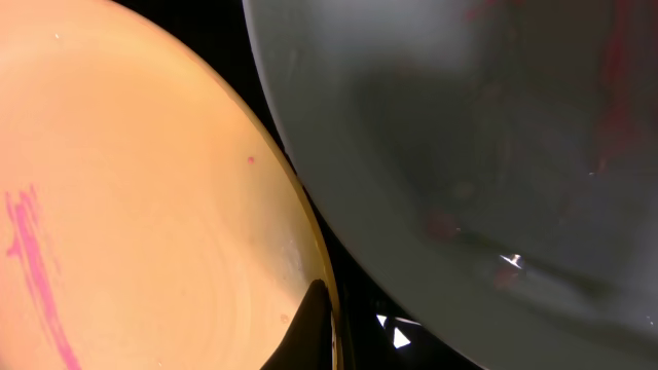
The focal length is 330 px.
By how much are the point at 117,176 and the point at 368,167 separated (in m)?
0.08

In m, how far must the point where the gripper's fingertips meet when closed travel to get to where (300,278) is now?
0.01

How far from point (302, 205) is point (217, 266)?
0.04 metres

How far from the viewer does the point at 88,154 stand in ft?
0.36

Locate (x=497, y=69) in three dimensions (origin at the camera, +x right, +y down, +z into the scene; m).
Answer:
(0.039, -0.026, 0.075)

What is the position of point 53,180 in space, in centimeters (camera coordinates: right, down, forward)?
(-9.4, -0.1, 11.5)

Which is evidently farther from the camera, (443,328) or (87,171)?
(87,171)

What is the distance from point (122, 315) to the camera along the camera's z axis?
0.12 m

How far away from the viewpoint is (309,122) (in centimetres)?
8.2

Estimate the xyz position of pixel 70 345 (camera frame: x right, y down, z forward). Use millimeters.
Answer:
(-102, 65, 132)

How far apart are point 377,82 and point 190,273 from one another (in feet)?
0.27

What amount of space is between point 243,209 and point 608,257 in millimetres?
94

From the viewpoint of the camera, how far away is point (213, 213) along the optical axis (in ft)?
0.33

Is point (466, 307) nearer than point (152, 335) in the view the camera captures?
Yes

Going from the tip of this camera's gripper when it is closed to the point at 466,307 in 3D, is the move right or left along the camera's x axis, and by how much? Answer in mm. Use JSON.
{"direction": "right", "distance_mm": 35}

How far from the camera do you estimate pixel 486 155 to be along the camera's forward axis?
0.259ft

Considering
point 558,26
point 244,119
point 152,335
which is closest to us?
point 558,26

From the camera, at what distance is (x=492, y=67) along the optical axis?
0.245 ft

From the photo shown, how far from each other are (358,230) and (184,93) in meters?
0.06

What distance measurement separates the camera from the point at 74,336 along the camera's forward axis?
0.13m

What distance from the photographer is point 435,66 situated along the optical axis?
76 mm

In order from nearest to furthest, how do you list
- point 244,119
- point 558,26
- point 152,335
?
point 558,26
point 244,119
point 152,335

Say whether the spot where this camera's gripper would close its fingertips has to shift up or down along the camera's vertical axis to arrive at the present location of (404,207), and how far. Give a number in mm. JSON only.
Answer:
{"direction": "up", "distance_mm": 29}

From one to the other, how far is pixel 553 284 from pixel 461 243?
0.079ft

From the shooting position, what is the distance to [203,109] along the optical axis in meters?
0.10

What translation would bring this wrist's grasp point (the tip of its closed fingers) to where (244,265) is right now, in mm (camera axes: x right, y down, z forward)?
(-25, -9, 8)

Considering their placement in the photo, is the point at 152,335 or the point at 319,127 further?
the point at 152,335
